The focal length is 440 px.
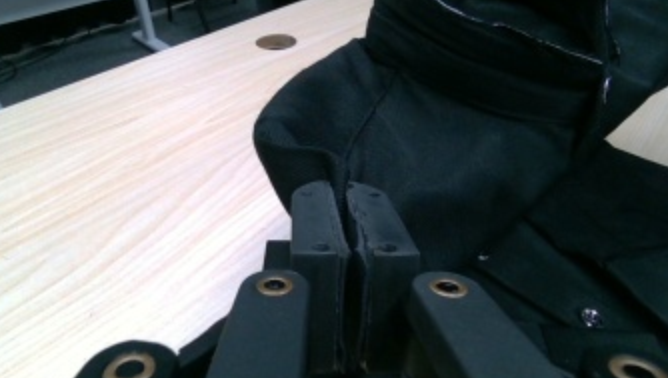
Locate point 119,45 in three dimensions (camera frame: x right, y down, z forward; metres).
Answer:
(-1.036, -0.694, 2.022)

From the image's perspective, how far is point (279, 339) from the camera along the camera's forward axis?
6.0 centimetres

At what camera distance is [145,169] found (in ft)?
1.08

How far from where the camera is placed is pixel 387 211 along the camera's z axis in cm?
9.9

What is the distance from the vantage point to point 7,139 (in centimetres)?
35.5

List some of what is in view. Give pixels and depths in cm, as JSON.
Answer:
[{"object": "shoulder fabric", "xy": [437, 159], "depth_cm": 18.3}]

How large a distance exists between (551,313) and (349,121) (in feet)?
0.50

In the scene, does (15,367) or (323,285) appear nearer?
(323,285)

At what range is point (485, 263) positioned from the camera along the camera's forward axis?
261 millimetres

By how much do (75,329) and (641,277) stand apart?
0.31 meters

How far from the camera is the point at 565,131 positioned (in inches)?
7.89

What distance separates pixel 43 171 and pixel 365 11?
0.46m

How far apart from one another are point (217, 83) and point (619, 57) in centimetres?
34.3

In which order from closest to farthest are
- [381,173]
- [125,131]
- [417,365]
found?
[417,365], [381,173], [125,131]

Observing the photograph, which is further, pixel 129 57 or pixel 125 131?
pixel 129 57

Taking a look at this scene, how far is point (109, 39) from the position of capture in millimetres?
2075

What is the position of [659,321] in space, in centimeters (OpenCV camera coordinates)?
(16.3, 6.7, 23.0)

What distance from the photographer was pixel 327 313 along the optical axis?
0.267ft
